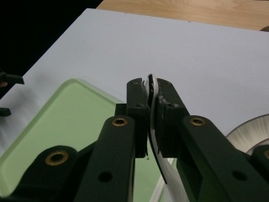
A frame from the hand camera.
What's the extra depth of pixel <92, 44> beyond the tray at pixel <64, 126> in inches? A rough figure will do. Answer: ~5 inches
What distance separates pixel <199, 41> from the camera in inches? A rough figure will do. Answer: ~14 inches
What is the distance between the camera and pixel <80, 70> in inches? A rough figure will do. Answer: ~18 inches
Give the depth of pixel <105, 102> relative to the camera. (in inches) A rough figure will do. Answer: ~14 inches
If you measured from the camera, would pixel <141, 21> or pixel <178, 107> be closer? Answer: pixel <178, 107>
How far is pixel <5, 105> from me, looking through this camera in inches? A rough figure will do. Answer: ~21 inches
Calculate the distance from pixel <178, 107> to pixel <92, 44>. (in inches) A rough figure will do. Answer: ~18 inches
